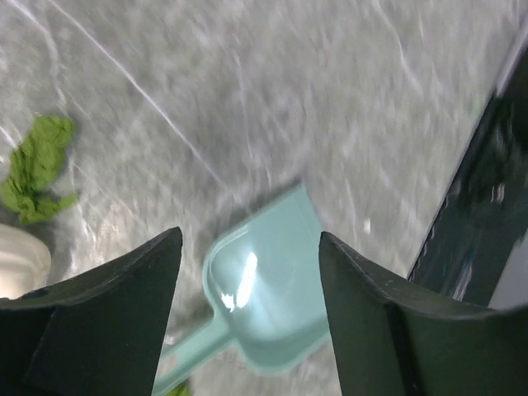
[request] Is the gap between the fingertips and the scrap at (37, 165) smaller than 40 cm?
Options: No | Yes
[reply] Yes
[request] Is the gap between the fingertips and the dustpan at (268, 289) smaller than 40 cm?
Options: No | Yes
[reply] Yes
